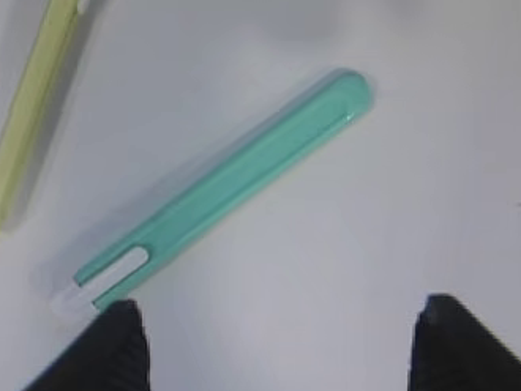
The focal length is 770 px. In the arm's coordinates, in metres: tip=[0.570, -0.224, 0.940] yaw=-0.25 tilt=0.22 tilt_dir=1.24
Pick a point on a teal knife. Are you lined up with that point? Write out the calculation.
Teal knife: at (224, 189)
Going straight down, the gripper lands at: (259, 147)
Offset right in the picture ≈ -0.012 m
Offset up in the picture ≈ -0.014 m
Picture right, in the arm's axes = (cos(yaw), sin(yaw)) = (cos(-0.25), sin(-0.25)) = (0.969, -0.247)
Picture up, in the arm's axes = (-sin(yaw), cos(yaw)) = (0.247, 0.969)
Move = offset right × picture right + offset up × picture up = -0.012 × (0.969, -0.247) + (-0.014) × (0.247, 0.969) = (-0.015, -0.011) m
Target = tip + move = (0.570, -0.224) + (-0.015, -0.011) = (0.555, -0.235) m
Length of the move = √((-0.015)² + (-0.011)²) = 0.019 m
Lined up (within 0.02 m)? 0.019 < 0.02, so yes
